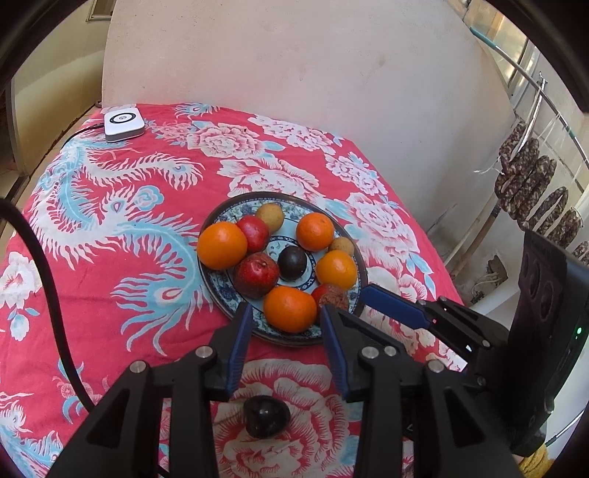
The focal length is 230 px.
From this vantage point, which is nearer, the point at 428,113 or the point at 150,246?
the point at 150,246

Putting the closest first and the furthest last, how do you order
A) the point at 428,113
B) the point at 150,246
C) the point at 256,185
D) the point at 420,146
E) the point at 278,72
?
the point at 150,246
the point at 256,185
the point at 278,72
the point at 428,113
the point at 420,146

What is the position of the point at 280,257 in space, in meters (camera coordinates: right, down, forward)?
(-0.003, 0.005, 0.172)

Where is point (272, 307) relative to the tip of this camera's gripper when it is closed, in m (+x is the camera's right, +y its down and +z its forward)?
(-0.007, -0.001, 0.004)

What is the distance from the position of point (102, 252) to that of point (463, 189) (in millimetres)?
1219

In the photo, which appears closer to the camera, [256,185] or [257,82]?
[256,185]

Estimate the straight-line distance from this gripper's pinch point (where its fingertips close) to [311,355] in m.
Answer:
0.050

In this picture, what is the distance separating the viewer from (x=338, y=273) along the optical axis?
171 mm

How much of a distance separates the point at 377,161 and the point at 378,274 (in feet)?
1.522

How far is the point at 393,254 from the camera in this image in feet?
0.862

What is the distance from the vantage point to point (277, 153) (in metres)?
0.311

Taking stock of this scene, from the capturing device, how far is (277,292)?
0.452ft

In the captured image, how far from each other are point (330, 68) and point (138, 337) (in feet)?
1.630

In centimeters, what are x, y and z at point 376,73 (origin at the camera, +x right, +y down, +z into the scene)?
(19.7, -38.1, 33.8)

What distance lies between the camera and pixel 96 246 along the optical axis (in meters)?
0.134

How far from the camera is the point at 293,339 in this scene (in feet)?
0.468

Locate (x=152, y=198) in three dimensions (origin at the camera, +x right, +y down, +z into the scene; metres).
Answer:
(-0.125, -0.051, 0.184)

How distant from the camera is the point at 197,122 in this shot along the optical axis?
295 mm

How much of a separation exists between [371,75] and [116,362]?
0.584 m

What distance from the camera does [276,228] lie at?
0.192m

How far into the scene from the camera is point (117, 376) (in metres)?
0.094

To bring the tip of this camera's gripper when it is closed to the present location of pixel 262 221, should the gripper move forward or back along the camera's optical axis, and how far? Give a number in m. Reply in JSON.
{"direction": "forward", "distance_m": 0.040}

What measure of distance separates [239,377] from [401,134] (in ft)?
2.123

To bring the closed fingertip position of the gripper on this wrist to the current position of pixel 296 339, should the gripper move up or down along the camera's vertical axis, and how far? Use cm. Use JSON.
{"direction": "down", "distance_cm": 2.4}

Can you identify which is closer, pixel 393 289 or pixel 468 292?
pixel 393 289

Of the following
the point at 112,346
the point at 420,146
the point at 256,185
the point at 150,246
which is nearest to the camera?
the point at 112,346

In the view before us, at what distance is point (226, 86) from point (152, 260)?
0.347 metres
